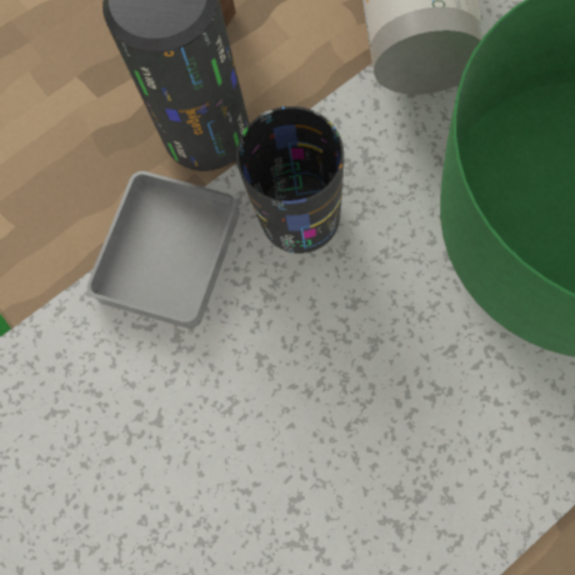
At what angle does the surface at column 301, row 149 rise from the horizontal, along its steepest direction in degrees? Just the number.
88
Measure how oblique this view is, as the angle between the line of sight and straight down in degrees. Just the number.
18
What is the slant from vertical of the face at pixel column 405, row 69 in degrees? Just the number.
0
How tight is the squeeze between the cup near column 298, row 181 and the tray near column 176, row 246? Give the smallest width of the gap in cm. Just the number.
1.1
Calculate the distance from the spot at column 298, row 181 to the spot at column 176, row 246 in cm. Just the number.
8.0
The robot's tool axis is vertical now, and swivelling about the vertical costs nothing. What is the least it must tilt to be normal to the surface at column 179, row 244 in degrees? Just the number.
0
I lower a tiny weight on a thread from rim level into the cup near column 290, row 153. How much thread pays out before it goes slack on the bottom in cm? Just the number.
7.4
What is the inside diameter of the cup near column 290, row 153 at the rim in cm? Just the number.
5.1
